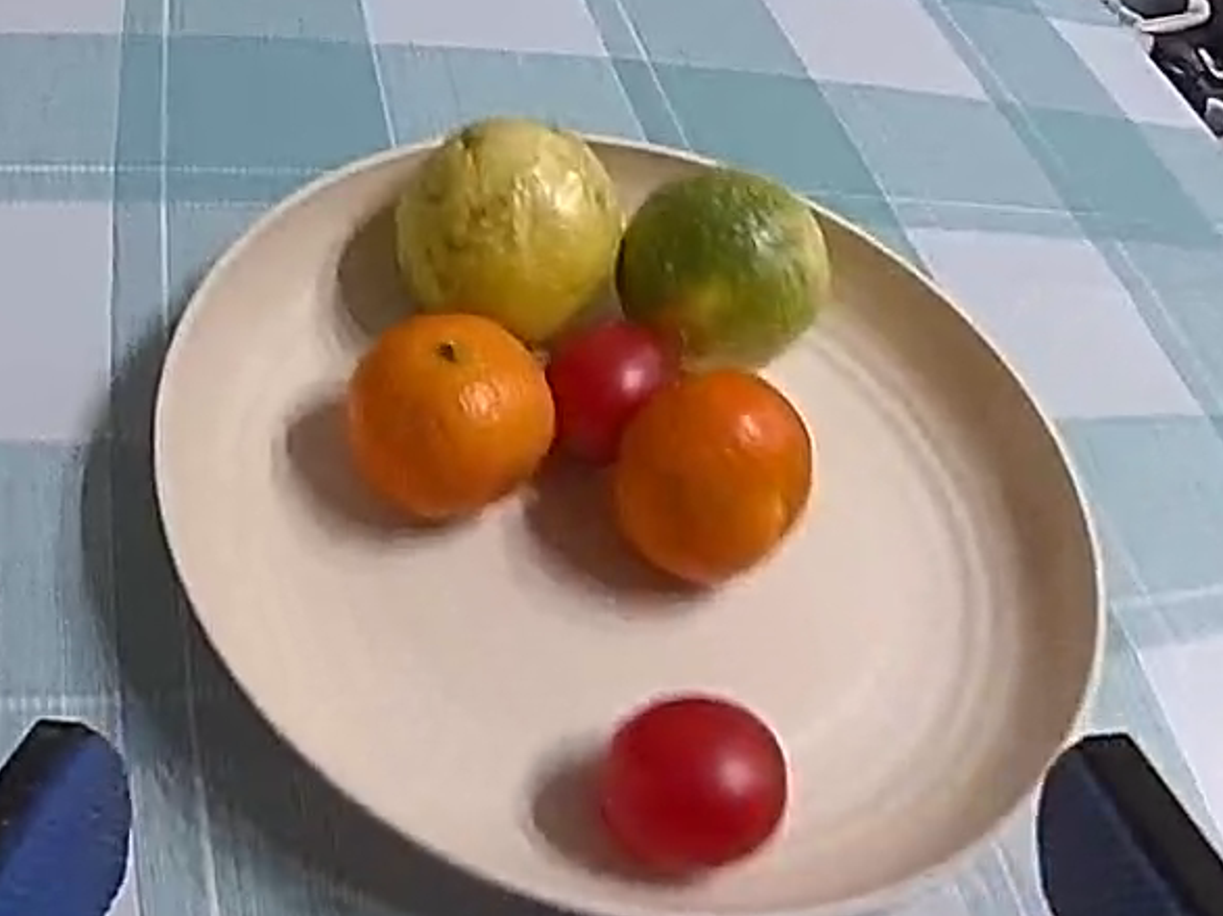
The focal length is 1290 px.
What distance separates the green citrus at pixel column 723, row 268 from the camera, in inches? Looks like 12.5 in.
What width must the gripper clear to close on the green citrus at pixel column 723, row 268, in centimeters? Probably around 5.3 cm.
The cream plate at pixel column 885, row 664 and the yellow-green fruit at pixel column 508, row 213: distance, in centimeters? Straight line: 14.3 cm.
